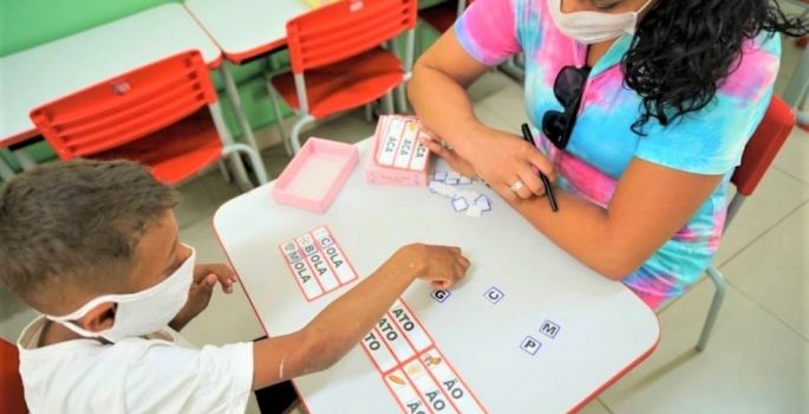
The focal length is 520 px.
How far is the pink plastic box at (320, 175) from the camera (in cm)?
116.5
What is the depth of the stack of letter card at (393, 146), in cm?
115.3
